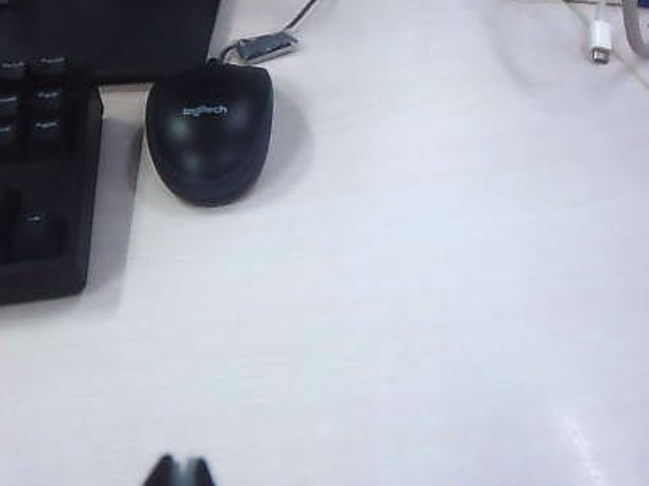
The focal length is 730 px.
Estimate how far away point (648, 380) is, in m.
0.239
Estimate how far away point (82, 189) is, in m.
0.307
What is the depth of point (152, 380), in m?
0.253
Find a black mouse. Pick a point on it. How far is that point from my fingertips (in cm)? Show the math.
Where the fingertips would meet: at (182, 467), depth ≈ 9.5 cm
Black mouse: at (210, 111), depth ≈ 32.8 cm
Forward = object depth - fingertip depth = 32.8 - 9.5 = 23.3 cm
Right of the fingertips ≈ -1.0 cm
Down from the fingertips ≈ -6.6 cm
Straight-line distance = √(forward² + right² + down²) = √(23.3² + (-1.0)² + (-6.6)²) = 24.2 cm
